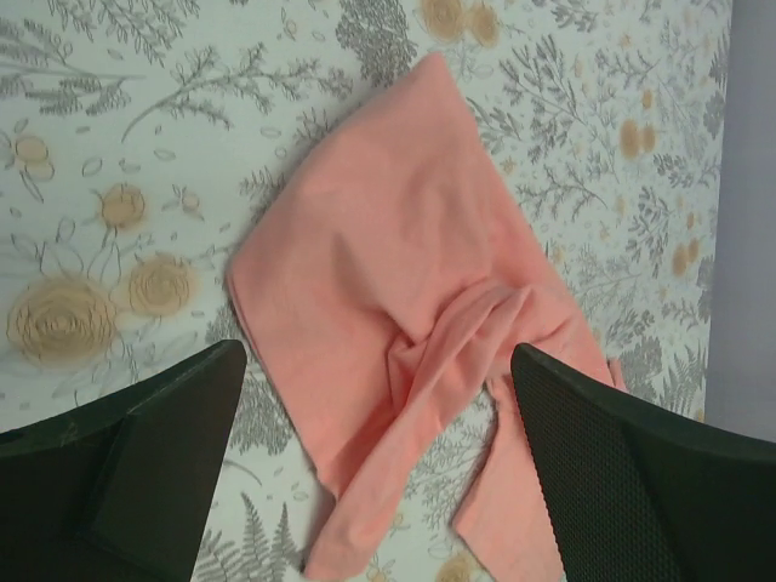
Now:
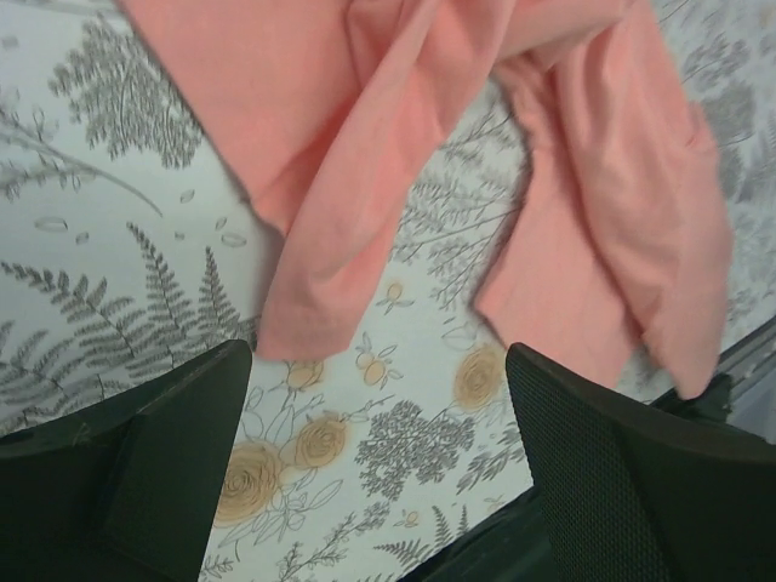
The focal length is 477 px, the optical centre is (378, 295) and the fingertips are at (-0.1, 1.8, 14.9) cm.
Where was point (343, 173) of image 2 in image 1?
[380, 463]
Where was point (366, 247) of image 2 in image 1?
[387, 502]
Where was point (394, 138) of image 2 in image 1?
[412, 435]
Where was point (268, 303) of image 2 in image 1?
[319, 542]
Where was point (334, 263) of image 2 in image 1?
[367, 518]
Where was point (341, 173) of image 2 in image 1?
[378, 463]
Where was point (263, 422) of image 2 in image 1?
out of view
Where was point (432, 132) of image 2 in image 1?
[435, 428]
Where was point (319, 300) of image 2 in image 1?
[354, 543]
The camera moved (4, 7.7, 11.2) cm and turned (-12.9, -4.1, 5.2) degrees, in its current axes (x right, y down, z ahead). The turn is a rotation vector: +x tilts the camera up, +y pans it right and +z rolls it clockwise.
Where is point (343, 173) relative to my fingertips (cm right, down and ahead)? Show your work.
Match in image 1: (380, 463)
Lens distortion: small
With the camera's turn undone = (380, 463) rotated by (12.9, 4.1, -5.2) degrees = (423, 348)
Disparity in y = 348 - 173 = 175 px
Pixels from centre = 348 - 295 = 53 px
Depth = (focal length * move down - pixels from centre * move ahead) / disparity = (477 * 7.7 - 53 * 11.2) / 175 = (3672.9 - 593.6) / 175 = 3079.3 / 175 = 17.6 cm
Right of the camera = (x - centre x) * depth / focal length = (343 - 378) * 17.6 / 477 = -1.3 cm
Down from the camera = (y - centre y) * depth / focal length = (173 - 295) * 17.6 / 477 = -4.5 cm
From the fingertips = (right, down, depth) - fingertips = (-1.3, -4.5, 17.6) - (-0.1, 1.8, 14.9) = (-1.2, -6.3, 2.7) cm
Between the fingers? no
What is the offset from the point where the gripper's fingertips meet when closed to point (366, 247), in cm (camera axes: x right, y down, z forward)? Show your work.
Match in image 1: (387, 502)
Lens distortion: small
With the camera's turn undone = (387, 502) rotated by (12.9, 4.1, -5.2) degrees = (433, 382)
Disparity in y = 382 - 247 = 135 px
Pixels from centre = 382 - 295 = 87 px
Depth = (focal length * move down - pixels from centre * move ahead) / disparity = (477 * 7.7 - 87 * 11.2) / 135 = (3672.9 - 974.4) / 135 = 2698.5 / 135 = 20.0 cm
Right of the camera = (x - centre x) * depth / focal length = (366 - 378) * 20.0 / 477 = -0.5 cm
Down from the camera = (y - centre y) * depth / focal length = (247 - 295) * 20.0 / 477 = -2.0 cm
From the fingertips = (right, down, depth) - fingertips = (-0.5, -2.0, 20.0) - (-0.1, 1.8, 14.9) = (-0.4, -3.8, 5.1) cm
Between the fingers? no
